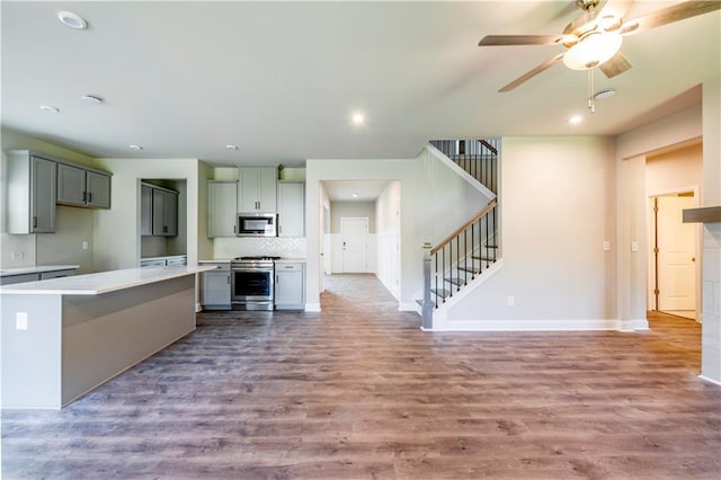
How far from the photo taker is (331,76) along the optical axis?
2523 millimetres

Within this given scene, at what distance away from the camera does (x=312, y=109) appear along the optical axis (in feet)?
10.5

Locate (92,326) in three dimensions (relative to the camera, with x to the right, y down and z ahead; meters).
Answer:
(-2.22, 0.71, 2.54)

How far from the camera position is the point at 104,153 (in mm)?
4754

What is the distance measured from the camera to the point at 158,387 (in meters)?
2.56

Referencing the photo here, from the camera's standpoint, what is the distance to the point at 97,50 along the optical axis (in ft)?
7.14

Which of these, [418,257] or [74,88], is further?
[418,257]

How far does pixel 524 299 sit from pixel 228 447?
3840 millimetres

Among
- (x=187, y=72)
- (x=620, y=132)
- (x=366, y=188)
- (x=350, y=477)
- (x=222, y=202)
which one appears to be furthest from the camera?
(x=366, y=188)

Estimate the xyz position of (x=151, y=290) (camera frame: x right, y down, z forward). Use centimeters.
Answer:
(-224, 54, 329)

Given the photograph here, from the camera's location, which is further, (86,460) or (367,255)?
(367,255)

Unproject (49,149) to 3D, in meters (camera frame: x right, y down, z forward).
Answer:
(-4.34, -1.26, 4.28)

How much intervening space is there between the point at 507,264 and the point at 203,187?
502cm

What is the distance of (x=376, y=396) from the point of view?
243cm

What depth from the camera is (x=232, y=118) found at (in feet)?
11.3

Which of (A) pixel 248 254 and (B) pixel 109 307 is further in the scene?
(A) pixel 248 254

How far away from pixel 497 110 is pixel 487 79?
76 centimetres

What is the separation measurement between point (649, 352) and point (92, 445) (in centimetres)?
499

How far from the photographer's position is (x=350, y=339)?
12.4 ft

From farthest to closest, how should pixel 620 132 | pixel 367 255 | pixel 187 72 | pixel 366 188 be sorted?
pixel 367 255
pixel 366 188
pixel 620 132
pixel 187 72

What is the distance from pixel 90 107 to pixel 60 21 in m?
1.51

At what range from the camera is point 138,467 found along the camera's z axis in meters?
1.67

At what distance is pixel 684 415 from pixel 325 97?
12.3ft
